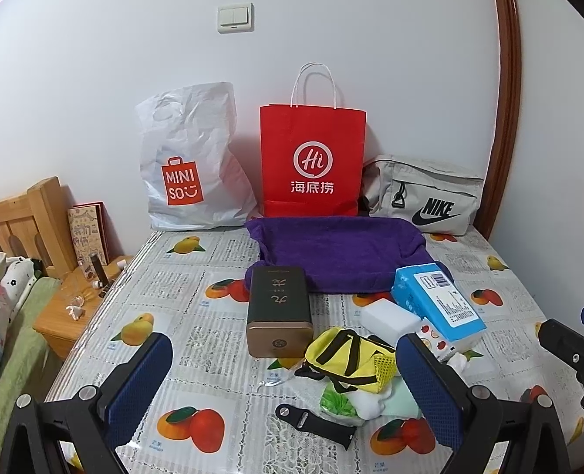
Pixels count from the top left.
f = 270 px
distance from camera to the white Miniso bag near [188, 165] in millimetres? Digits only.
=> 487
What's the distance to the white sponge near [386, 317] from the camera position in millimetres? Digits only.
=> 336
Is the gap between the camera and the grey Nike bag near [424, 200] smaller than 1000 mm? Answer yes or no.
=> Yes.
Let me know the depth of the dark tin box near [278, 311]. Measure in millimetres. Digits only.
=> 319
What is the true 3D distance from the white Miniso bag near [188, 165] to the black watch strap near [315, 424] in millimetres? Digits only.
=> 485
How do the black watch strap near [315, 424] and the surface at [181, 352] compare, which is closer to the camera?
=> black watch strap near [315, 424]
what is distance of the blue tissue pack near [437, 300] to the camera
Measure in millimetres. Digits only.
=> 341
